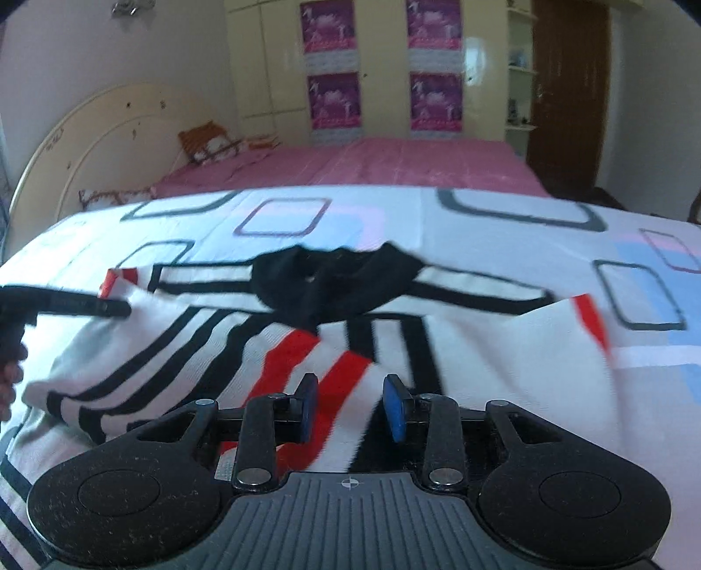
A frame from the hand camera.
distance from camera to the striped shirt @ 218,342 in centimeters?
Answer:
21.5 centimeters
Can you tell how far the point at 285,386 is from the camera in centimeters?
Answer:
18.8 centimeters
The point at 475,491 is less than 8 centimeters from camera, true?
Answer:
yes
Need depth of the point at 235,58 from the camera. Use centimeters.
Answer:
185.5 centimeters
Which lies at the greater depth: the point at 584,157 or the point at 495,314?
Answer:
the point at 584,157
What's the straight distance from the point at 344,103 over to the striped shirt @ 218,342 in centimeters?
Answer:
236.3 centimeters
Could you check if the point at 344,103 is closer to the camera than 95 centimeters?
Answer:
no
